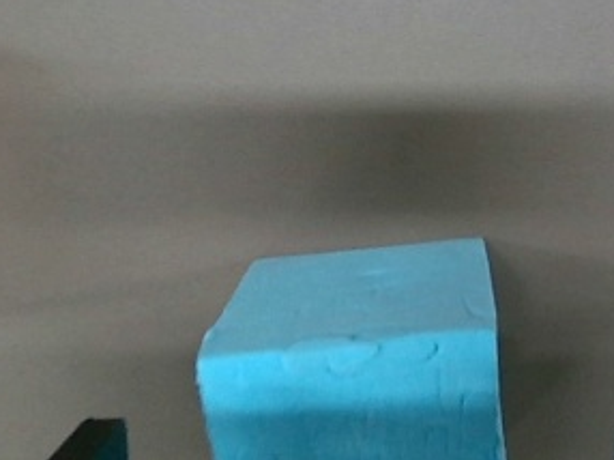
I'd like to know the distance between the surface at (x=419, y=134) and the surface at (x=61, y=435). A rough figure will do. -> 13 centimeters
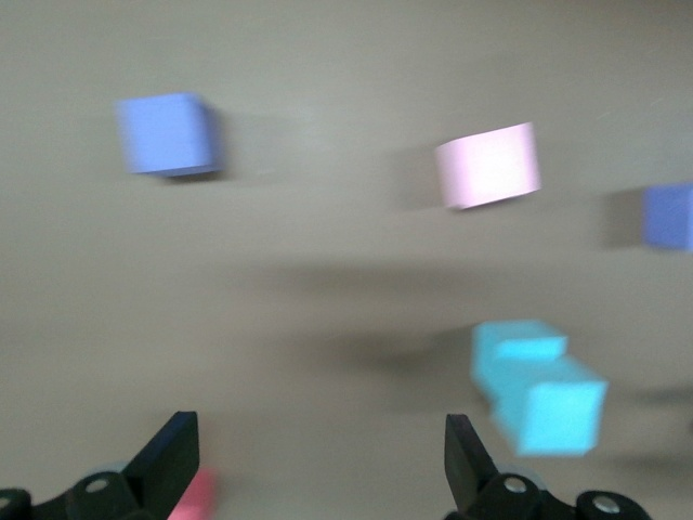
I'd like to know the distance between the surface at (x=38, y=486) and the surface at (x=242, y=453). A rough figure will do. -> 22 centimeters
